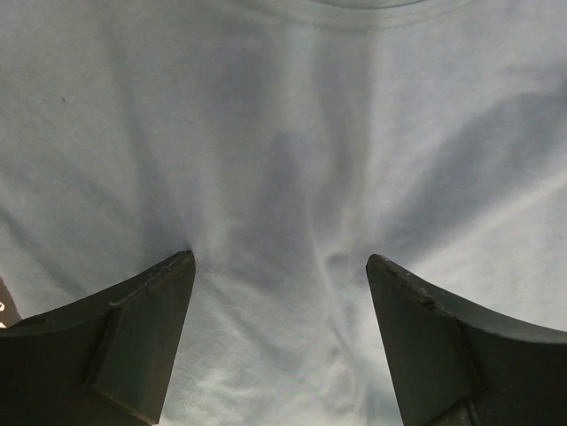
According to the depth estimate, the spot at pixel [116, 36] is 12 cm from the camera.
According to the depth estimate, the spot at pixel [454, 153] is 15 cm from the camera.
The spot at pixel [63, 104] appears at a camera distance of 13 cm.
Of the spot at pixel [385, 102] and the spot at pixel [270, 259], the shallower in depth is the spot at pixel [385, 102].
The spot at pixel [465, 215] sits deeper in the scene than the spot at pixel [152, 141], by 3 cm.
